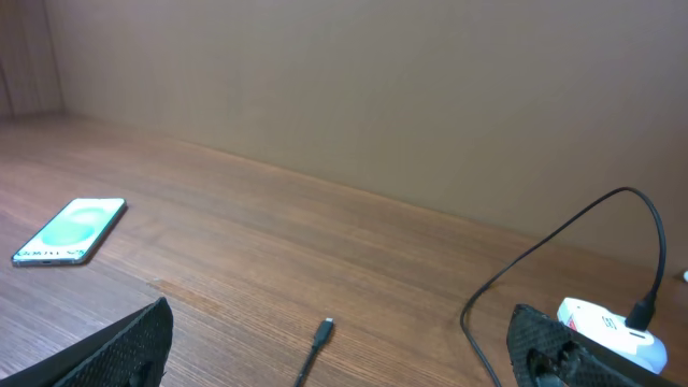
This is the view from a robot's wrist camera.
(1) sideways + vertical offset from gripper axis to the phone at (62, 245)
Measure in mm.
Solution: Move 316 mm left and 145 mm down.
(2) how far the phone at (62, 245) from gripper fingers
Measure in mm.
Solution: Close to 431 mm.
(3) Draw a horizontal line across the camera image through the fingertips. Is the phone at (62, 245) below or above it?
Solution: In the camera image, the phone at (62, 245) is above the fingertips.
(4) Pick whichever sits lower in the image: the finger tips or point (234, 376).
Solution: Point (234, 376) is lower in the image.
